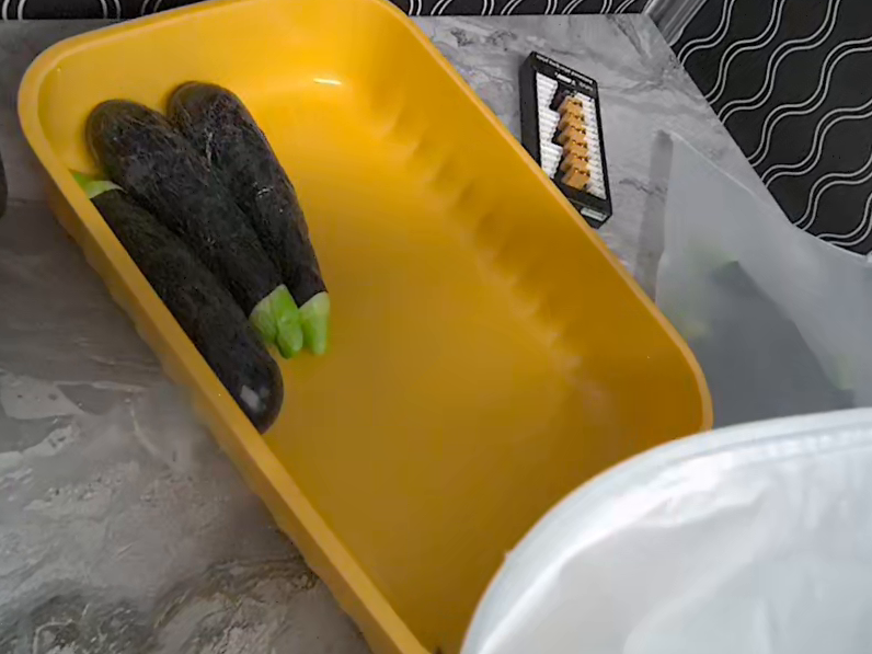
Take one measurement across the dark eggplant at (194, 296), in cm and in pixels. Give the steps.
Physical size ≈ 13.6 cm
Edge pixels: (114, 185), (279, 412)
Apparent size = sqrt((279 - 114)^2 + (412 - 185)^2) = 281 px
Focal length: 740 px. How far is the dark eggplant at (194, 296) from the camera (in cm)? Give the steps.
Distance from the camera = focal length * physical size / apparent size = 740 * 13.6 / 281 = 35.8 cm
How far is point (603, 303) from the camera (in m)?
0.457
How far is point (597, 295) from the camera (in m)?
0.458
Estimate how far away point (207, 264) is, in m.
0.376
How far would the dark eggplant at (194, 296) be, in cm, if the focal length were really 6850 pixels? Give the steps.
Distance from the camera = focal length * physical size / apparent size = 6850 * 13.6 / 281 = 331.5 cm
